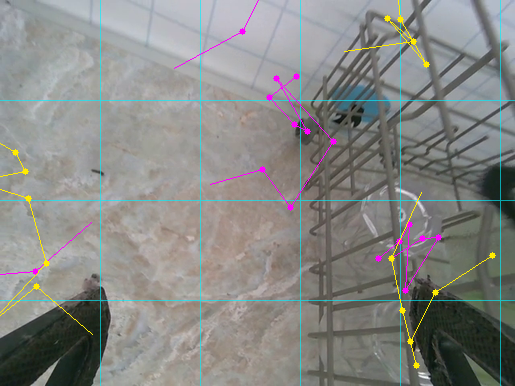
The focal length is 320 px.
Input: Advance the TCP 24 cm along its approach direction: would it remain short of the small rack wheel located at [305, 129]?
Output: Yes.
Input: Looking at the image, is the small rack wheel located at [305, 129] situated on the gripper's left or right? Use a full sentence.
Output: In the photo, the small rack wheel located at [305, 129] is found to the right of the gripper.
